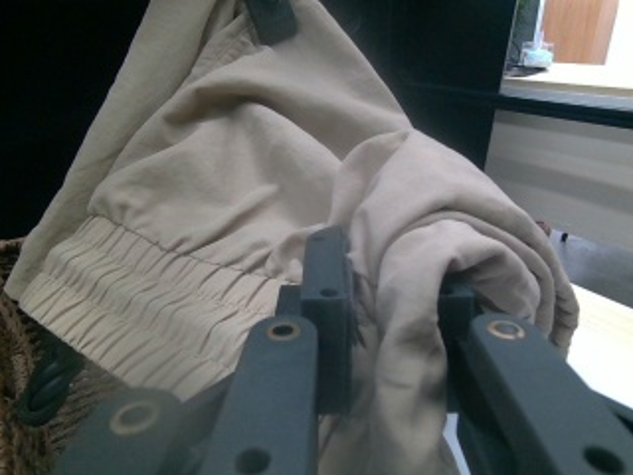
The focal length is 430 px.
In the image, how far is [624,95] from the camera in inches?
47.47

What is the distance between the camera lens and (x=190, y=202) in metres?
0.220

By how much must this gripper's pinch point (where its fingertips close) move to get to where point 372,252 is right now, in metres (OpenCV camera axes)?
(0.000, -0.003, -0.018)

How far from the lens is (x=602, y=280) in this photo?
63.98 inches

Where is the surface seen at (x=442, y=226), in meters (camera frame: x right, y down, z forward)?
(0.026, -0.002, 0.086)

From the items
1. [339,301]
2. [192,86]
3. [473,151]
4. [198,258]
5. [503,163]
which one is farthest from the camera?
[503,163]

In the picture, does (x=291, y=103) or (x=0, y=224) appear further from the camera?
(x=0, y=224)

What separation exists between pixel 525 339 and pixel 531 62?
74.71 inches

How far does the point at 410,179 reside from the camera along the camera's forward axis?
0.333 ft

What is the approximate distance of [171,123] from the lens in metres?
0.235

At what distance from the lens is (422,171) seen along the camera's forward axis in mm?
102

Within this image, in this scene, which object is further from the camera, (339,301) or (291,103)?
(291,103)

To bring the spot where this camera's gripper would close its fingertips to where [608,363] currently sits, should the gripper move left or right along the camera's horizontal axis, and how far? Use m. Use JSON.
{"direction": "right", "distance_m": 0.245}

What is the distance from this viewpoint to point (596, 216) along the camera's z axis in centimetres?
135.3

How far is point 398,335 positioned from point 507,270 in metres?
0.030

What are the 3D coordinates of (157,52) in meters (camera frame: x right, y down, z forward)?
(-0.088, -0.102, 0.239)

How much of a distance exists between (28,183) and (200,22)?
0.879 meters

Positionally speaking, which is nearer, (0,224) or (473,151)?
(0,224)

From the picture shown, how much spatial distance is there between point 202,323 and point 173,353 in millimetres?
16

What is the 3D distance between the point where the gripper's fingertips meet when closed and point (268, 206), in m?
0.105

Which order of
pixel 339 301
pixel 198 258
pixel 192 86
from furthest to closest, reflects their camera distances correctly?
1. pixel 192 86
2. pixel 198 258
3. pixel 339 301

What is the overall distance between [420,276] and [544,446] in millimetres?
36

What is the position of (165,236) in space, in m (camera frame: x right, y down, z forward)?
(-0.073, 0.000, 0.212)

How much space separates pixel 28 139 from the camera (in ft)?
2.944

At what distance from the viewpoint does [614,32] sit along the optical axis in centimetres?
347.3

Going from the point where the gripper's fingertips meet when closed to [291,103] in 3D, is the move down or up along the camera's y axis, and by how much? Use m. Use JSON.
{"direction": "up", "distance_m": 0.078}

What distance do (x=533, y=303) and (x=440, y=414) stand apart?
0.036 meters
